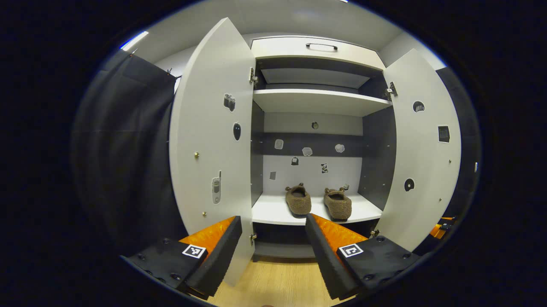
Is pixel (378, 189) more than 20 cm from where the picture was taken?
Yes.
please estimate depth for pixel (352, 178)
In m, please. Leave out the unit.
0.602
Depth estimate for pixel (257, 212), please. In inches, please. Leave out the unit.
17.2
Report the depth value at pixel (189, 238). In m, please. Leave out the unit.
0.076
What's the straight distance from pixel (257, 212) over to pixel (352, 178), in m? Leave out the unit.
0.500
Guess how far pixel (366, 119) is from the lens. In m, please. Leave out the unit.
0.526
